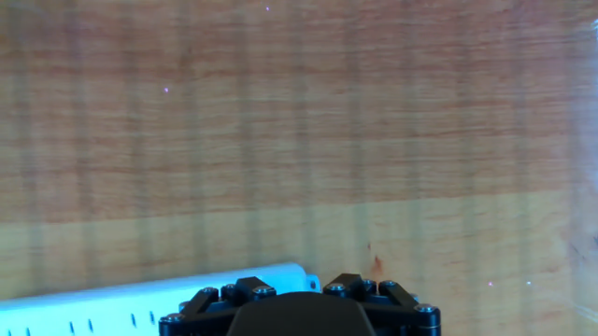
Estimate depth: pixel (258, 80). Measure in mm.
I'd say 306 mm.
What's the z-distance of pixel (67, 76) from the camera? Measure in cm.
It's 30.5 cm away.
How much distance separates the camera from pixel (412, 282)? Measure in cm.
Roughly 31.6 cm from the viewpoint.
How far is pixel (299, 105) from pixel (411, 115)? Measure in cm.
About 8.2 cm.
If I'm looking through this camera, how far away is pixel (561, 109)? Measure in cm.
31.1 cm or so.
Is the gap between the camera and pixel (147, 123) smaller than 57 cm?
yep
